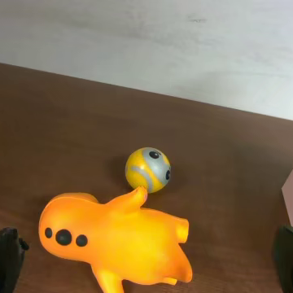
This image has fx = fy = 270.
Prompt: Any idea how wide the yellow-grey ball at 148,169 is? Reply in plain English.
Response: Around 5.4 cm, I'd say.

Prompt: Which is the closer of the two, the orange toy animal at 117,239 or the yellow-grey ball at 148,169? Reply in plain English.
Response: The orange toy animal is in front.

